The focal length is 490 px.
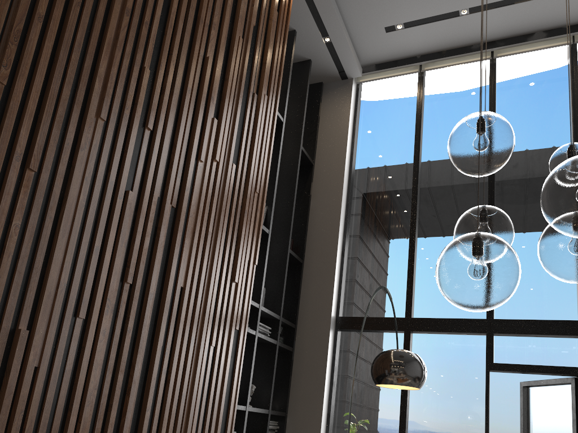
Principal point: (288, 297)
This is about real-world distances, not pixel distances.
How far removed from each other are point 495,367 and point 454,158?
375cm

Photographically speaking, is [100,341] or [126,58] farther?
[126,58]

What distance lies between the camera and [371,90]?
22.1ft

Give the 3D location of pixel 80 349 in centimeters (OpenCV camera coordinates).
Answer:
(-117, 30, 277)

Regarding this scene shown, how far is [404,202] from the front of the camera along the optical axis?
6088mm

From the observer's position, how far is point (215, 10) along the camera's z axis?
401 cm

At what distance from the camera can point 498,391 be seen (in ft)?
68.7

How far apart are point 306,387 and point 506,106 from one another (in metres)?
4.09

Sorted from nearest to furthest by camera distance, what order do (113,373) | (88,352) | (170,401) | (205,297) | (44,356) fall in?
(44,356) → (88,352) → (113,373) → (170,401) → (205,297)

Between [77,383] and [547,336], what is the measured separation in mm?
4433

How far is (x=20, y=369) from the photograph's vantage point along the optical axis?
2434 millimetres

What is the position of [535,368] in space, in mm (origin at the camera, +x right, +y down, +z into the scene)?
(2459, 714, 4920)

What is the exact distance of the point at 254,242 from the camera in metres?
4.60

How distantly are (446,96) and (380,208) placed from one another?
167 centimetres

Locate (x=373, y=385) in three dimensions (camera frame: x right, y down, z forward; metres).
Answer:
(0.96, 1.02, 5.63)

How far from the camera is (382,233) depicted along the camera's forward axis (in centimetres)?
610

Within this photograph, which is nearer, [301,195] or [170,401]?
[170,401]

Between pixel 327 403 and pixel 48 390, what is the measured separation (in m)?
3.58

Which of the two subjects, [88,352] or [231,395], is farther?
[231,395]

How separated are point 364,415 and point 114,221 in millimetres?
3692

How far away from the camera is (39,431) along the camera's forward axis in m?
2.52

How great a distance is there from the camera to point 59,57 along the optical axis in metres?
2.60

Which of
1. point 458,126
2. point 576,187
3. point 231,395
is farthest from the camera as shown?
point 231,395
